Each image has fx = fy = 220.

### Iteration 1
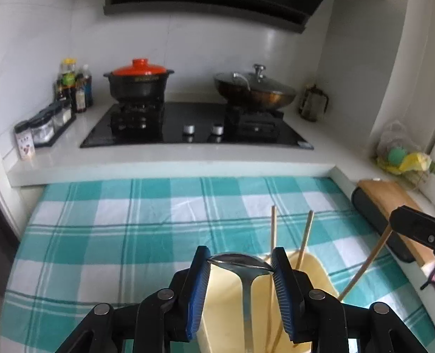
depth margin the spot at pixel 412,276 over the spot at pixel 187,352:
3.1 inches
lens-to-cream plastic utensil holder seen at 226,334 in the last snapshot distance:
10.2 inches

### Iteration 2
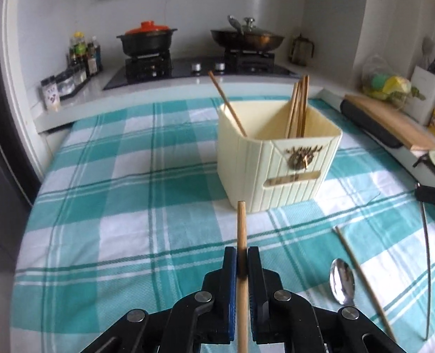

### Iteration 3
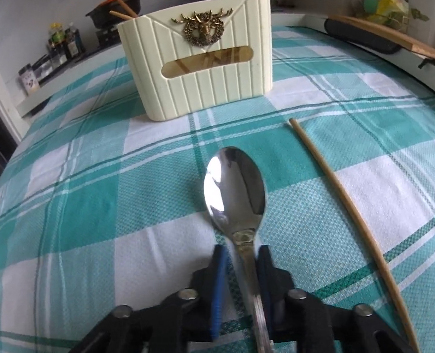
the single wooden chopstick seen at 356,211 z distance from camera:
4.9 inches
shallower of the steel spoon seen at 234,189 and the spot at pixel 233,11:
The steel spoon seen at 234,189
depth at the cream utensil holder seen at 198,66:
8.2 inches
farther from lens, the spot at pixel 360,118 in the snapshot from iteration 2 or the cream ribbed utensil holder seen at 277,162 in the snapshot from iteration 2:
The spot at pixel 360,118 in the snapshot from iteration 2
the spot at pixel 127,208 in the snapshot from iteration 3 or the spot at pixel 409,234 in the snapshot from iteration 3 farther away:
The spot at pixel 127,208 in the snapshot from iteration 3

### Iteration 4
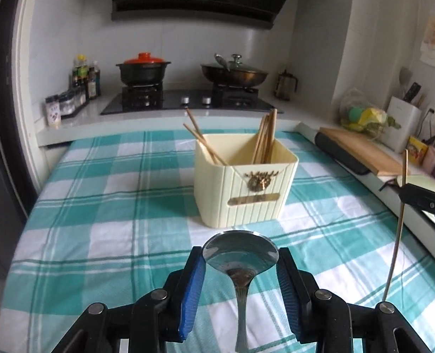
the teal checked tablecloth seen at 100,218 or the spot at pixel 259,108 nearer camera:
The teal checked tablecloth seen at 100,218
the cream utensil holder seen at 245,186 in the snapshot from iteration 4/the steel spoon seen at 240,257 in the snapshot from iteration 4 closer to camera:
The steel spoon
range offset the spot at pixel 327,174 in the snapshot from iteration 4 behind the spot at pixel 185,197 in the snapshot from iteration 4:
5.7 inches
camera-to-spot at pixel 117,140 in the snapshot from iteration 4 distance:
25.5 inches
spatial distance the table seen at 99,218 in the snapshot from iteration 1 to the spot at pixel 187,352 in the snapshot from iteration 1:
12.7 inches
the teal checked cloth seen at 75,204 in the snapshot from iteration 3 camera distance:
7.1 inches
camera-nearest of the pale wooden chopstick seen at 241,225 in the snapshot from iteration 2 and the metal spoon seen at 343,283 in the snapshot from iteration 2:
The pale wooden chopstick
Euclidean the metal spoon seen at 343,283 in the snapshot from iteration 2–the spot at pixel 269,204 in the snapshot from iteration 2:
6.2 inches
